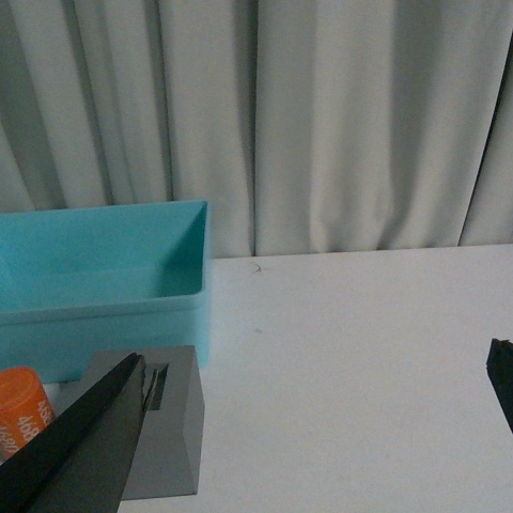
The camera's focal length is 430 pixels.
(1) Closer to the TCP: the cylinder or the square-hole cube?
Solution: the square-hole cube
